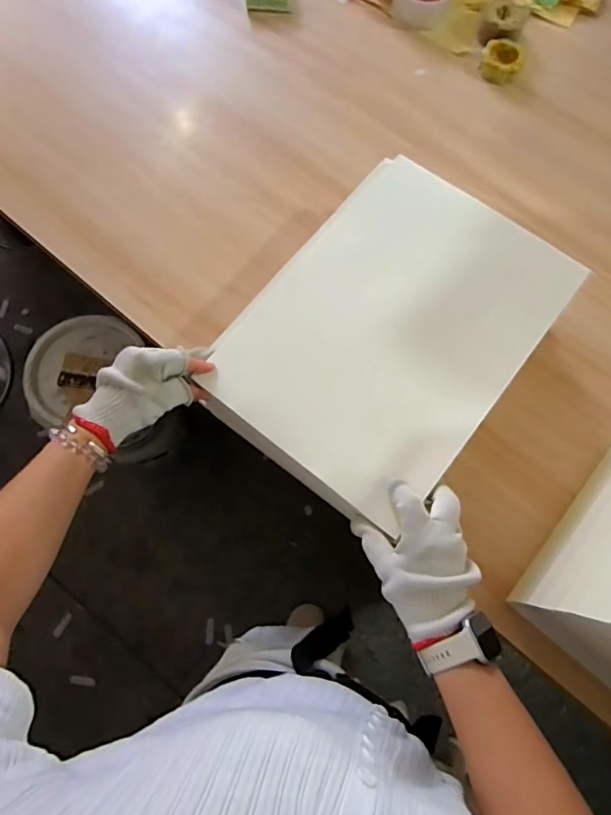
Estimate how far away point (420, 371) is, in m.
0.518
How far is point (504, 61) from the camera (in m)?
0.770
